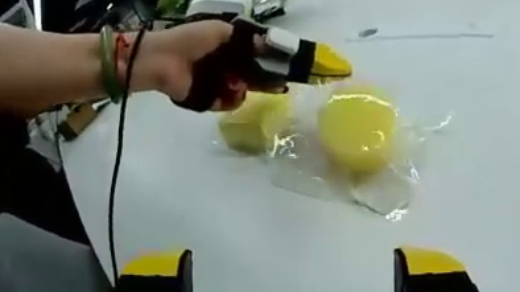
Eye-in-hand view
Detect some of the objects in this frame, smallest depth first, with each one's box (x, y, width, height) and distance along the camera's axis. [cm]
green bracelet: [100, 25, 25, 78], 21.3 cm
clear plastic bag: [271, 82, 180, 139], 25.6 cm
yellow round object: [318, 86, 78, 88], 25.8 cm

